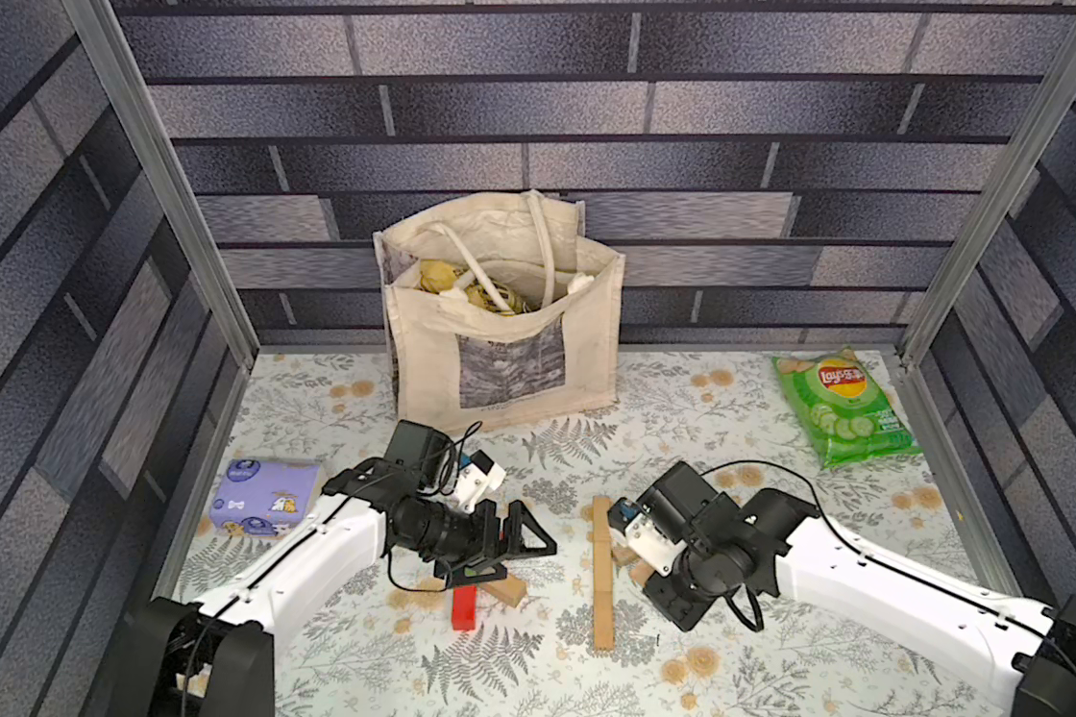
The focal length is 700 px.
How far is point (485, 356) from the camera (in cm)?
94.2
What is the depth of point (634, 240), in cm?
111.0
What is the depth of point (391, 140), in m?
0.977
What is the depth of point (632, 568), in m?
0.970
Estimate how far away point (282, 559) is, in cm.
53.2
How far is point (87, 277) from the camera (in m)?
0.844
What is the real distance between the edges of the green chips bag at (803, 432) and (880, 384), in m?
0.149
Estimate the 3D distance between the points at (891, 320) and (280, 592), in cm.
113.4
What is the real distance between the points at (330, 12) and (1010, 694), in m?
0.959
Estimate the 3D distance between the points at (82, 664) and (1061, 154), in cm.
139.8
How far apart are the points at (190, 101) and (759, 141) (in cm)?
77.9
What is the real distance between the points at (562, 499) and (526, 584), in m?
0.149
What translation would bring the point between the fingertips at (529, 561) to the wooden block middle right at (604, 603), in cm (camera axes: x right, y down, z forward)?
9.8, 7.7, 10.3
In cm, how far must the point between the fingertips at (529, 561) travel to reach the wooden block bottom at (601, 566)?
16.7
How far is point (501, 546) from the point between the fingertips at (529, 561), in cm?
9.9
